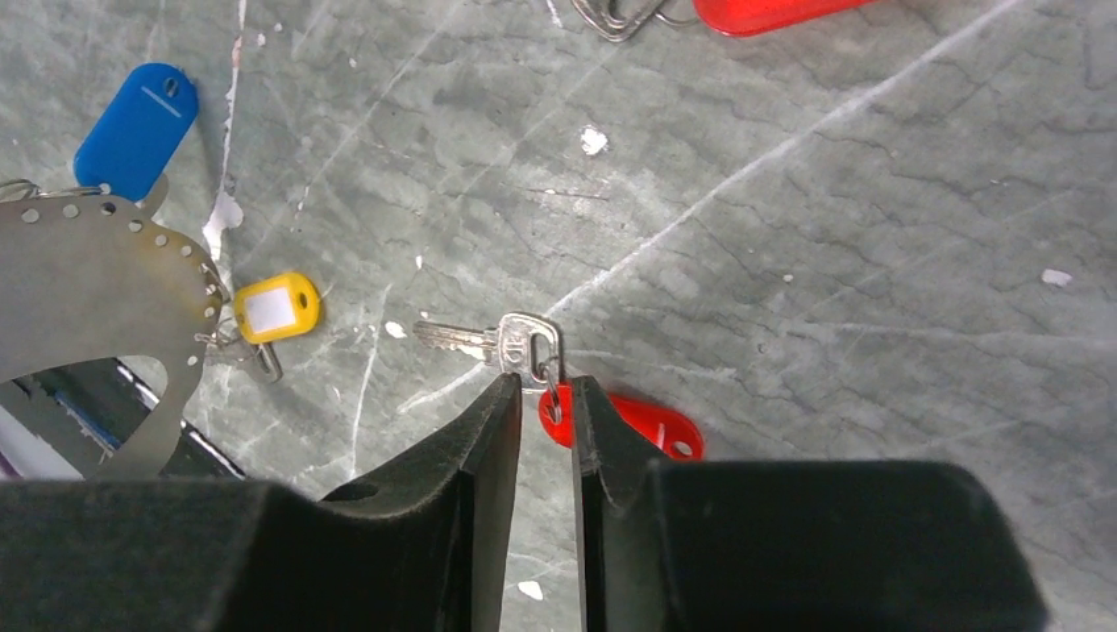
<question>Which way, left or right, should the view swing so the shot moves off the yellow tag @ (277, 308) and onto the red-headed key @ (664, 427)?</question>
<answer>right</answer>
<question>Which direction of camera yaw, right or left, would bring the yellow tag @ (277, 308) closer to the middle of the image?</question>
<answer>left</answer>
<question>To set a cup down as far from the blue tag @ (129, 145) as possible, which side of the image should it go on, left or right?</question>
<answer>right</answer>
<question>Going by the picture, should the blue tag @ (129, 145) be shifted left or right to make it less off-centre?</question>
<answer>right</answer>
